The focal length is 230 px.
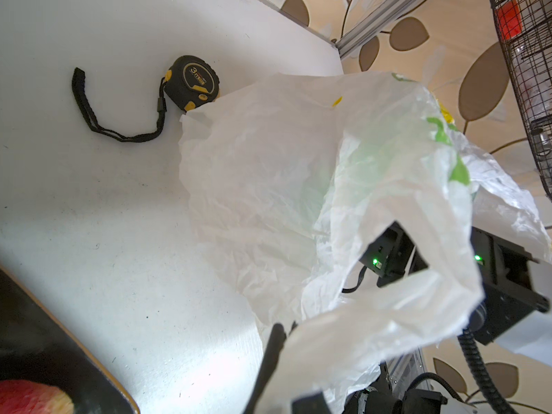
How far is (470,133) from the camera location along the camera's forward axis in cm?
49.6

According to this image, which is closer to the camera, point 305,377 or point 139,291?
point 305,377

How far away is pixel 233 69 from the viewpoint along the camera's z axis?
375 millimetres

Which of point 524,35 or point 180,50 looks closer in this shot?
point 180,50

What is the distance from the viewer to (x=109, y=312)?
8.74 inches

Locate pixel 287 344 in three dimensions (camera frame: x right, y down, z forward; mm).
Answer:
(4, 44, 79)

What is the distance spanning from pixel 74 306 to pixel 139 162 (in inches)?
5.45

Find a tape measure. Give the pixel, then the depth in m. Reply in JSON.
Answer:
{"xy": [191, 81], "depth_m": 0.282}

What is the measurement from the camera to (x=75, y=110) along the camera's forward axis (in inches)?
9.28

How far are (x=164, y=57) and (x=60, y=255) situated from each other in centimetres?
24.2

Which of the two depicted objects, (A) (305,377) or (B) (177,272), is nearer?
(A) (305,377)

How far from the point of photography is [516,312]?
5.99 inches

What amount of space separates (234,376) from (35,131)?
308 mm

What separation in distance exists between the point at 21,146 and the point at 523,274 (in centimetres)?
42.2

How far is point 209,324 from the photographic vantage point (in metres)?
0.276

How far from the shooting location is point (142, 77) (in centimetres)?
28.2

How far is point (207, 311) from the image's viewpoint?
10.92 inches

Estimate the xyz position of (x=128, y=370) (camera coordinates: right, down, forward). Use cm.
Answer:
(-13.6, 14.2, 22.3)
